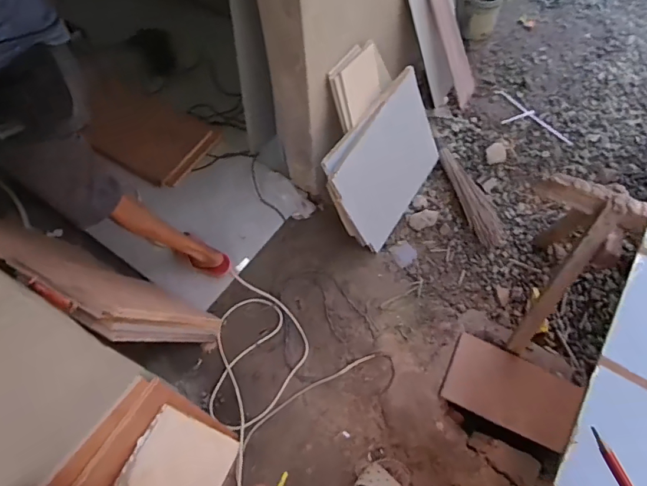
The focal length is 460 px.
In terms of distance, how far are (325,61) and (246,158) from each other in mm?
595

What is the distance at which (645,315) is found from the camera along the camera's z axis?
2.953 ft

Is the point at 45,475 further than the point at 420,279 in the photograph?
No

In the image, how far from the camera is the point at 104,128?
1777 mm

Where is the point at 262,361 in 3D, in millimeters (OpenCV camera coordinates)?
(-189, 366, 1415)

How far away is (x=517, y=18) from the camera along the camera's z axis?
206.6 centimetres

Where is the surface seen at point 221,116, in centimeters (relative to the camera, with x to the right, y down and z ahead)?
(-43.3, -53.5, 193.6)

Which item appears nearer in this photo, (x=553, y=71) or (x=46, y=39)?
(x=46, y=39)

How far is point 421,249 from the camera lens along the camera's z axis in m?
1.629

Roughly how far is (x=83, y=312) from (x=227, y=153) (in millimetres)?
945

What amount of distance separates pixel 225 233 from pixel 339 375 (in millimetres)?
620

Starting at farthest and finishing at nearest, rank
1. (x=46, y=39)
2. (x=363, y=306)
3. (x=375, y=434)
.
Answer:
(x=363, y=306) > (x=375, y=434) > (x=46, y=39)

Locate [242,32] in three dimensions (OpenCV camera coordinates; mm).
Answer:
(-226, -588, 1276)

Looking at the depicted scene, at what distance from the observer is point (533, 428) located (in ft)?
4.172

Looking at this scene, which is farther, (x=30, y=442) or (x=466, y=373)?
(x=466, y=373)

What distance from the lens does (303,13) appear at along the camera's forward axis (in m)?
1.062

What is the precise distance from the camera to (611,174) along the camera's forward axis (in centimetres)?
158.8

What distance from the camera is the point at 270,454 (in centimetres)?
132.3

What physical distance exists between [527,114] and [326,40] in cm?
95.2

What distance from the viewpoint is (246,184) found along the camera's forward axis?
167.2 cm

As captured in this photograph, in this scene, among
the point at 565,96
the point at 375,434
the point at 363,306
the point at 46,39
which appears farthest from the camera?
the point at 565,96

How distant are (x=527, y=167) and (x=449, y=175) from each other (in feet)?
0.969

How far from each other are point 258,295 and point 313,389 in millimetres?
354
